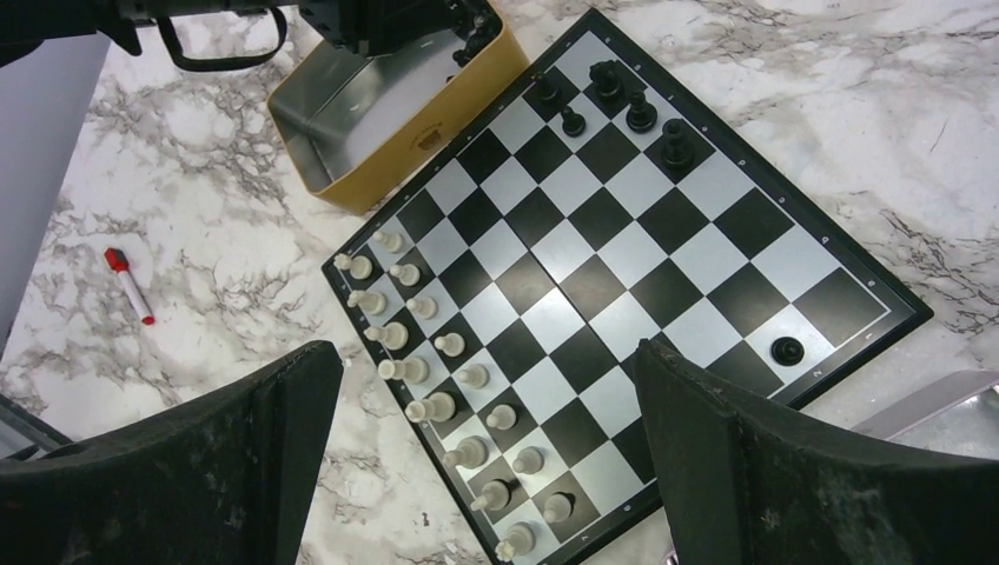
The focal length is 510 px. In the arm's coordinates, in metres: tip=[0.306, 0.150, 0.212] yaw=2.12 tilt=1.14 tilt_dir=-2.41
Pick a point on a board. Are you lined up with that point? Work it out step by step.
Board: at (588, 250)
Going straight down, the gripper lands at: (606, 378)
Gap right in the picture ≈ -0.006 m
Gap up in the picture ≈ 0.081 m
Picture right, in the arm's axes = (cos(yaw), sin(yaw)) = (cos(2.12), sin(2.12)) = (-0.522, 0.853)
Picture up, in the arm's axes = (-sin(yaw), cos(yaw)) = (-0.853, -0.522)
Move = gap right · picture right + gap up · picture up = -0.006 · (-0.522, 0.853) + 0.081 · (-0.853, -0.522) = (-0.066, -0.047) m
Target = tip + move = (0.306, 0.150) + (-0.066, -0.047) = (0.240, 0.103) m
Length of the move = √((-0.066)² + (-0.047)²) = 0.081 m
Lined up (within 0.02 m)? 0.081 ≥ 0.02, so no
